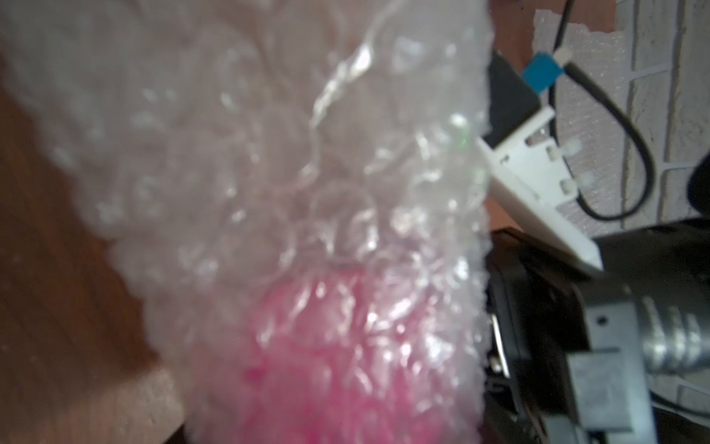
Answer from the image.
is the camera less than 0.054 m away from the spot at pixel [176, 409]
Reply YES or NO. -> NO
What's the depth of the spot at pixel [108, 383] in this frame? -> 0.095 m from the camera.
